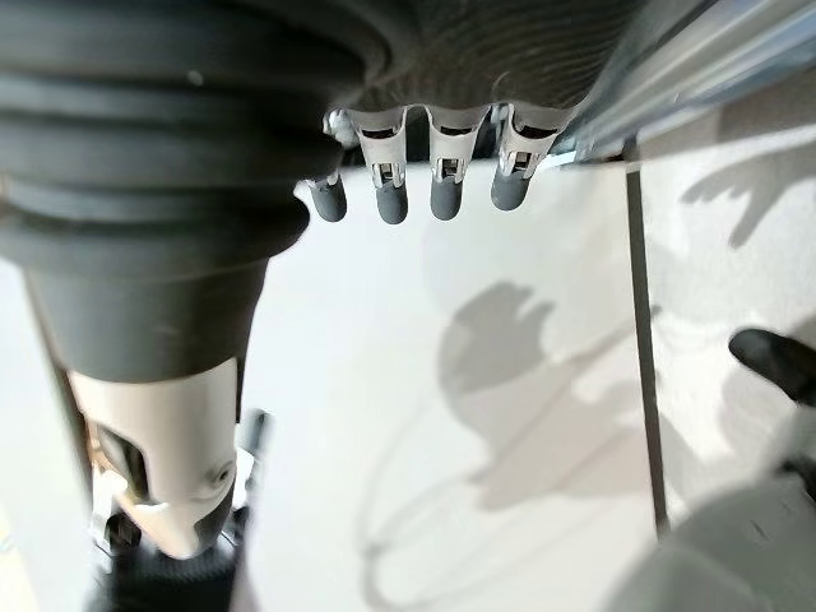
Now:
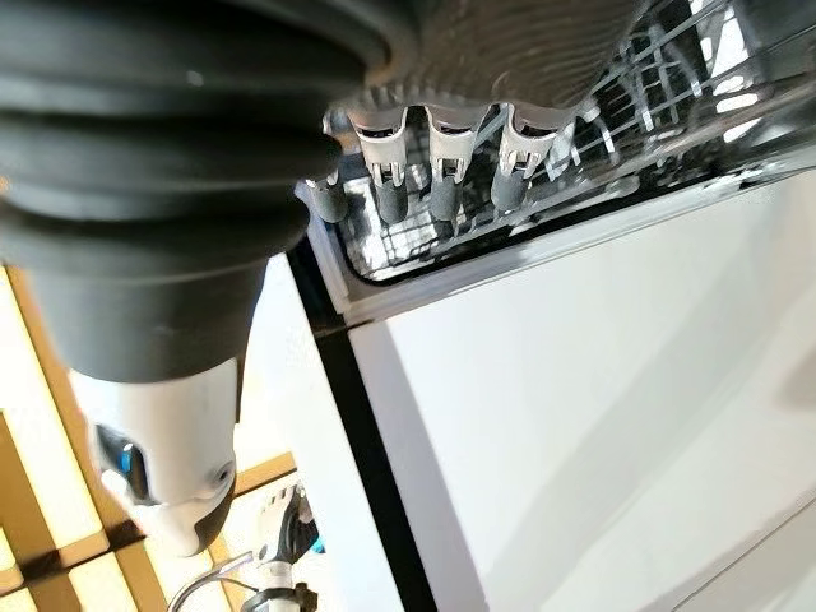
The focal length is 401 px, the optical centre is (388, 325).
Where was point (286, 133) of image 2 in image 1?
on the gripper
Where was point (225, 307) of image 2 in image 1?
on the gripper
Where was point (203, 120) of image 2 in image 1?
on the gripper
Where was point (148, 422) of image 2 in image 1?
on the gripper
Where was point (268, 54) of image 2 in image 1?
on the gripper
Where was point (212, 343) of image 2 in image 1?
on the gripper
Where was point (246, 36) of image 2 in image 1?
on the gripper
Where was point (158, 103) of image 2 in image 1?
on the gripper
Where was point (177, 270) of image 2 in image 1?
on the gripper
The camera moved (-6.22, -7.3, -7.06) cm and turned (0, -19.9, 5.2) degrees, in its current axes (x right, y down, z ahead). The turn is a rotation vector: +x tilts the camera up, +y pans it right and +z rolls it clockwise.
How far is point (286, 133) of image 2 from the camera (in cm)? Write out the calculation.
In image 1: it moves with the camera, so can't triangulate
Estimated depth ≈ 5.6 cm
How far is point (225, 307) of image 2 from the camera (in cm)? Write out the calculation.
In image 1: it moves with the camera, so can't triangulate
Estimated depth ≈ 6.7 cm
